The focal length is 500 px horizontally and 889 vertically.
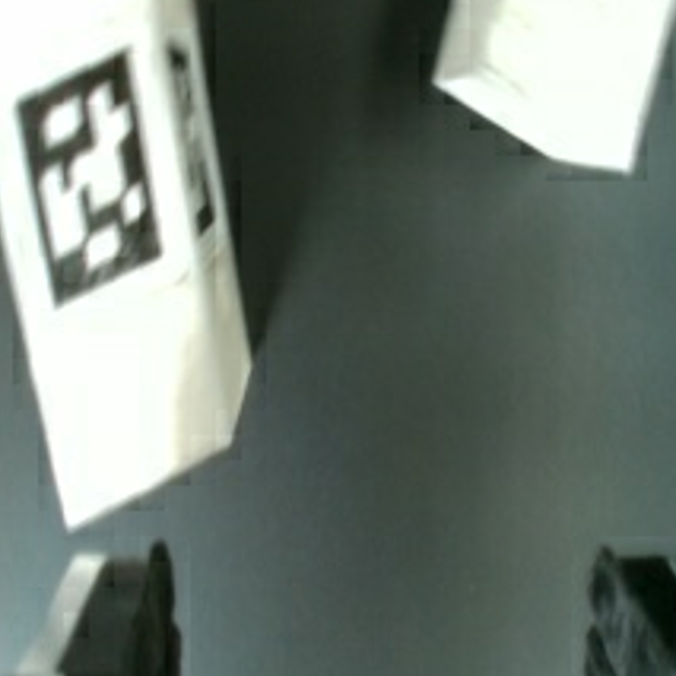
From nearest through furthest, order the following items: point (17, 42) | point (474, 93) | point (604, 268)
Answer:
1. point (17, 42)
2. point (474, 93)
3. point (604, 268)

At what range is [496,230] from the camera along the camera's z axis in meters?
0.121

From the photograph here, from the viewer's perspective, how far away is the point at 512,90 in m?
0.087

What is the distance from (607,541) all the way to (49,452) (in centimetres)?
14.1

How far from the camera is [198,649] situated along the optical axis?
0.128 m

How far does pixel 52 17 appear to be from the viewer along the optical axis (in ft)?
0.264

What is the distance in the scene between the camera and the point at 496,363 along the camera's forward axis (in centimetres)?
12.4

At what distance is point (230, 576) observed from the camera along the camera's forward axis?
127 millimetres

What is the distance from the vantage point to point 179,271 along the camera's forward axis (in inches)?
3.43

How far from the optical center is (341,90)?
11.5 cm

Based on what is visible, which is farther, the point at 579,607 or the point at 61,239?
the point at 579,607

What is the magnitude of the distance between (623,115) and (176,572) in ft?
0.367

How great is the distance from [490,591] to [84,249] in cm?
10.5

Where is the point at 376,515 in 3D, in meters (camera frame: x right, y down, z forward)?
(0.010, 0.025, 0.127)

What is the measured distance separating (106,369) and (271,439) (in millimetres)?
44

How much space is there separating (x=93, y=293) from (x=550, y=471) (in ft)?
0.354

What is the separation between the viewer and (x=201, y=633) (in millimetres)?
128

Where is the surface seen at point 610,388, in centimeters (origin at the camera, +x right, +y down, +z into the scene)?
(7.0, 0.7, 12.7)

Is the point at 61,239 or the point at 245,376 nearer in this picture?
the point at 61,239

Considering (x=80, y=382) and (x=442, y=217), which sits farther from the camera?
(x=442, y=217)

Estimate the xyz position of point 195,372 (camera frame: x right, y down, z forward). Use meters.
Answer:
(-0.025, 0.003, 0.089)

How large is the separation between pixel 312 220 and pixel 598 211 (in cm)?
7.0

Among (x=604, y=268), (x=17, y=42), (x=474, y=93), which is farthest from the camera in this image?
(x=604, y=268)
